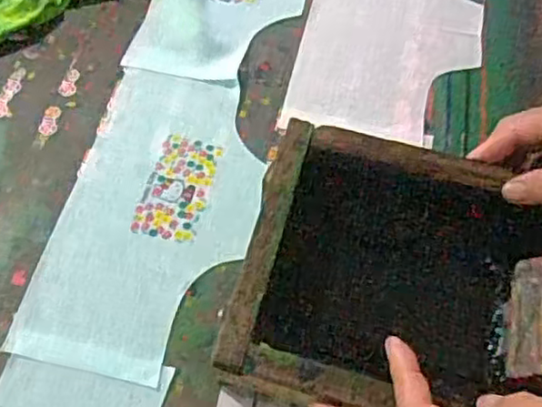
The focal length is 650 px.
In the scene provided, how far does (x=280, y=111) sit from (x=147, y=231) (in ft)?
0.56

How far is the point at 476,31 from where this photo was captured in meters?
0.66

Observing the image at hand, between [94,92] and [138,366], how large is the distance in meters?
0.27

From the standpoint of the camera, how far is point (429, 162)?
20.22 inches

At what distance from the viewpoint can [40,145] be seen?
1.802 ft

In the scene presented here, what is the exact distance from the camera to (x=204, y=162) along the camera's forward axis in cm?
54.5

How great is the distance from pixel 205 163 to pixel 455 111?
0.761 feet

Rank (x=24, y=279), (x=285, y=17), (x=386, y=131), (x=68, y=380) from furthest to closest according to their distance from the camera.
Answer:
(x=285, y=17) > (x=386, y=131) > (x=24, y=279) > (x=68, y=380)

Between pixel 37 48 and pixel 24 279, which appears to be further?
pixel 37 48

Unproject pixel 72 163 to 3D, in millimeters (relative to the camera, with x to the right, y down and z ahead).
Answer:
(-170, -34, 539)

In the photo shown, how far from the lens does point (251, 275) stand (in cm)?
44.7

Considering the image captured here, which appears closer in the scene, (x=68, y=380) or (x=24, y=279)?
(x=68, y=380)

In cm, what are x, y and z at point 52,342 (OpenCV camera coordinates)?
(-15.5, 9.9, 45.1)

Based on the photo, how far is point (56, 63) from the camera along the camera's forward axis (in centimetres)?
60.1

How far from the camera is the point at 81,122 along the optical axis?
0.56m

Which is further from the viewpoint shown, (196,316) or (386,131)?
(386,131)

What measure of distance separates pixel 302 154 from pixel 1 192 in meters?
0.25

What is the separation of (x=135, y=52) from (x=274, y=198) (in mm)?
231

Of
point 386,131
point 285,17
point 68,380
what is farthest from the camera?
point 285,17

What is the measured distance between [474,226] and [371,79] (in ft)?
0.61

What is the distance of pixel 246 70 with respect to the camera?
0.60m

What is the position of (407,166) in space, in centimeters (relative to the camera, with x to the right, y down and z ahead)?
(10.5, -2.9, 51.2)

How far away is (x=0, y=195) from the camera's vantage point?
1.696 feet
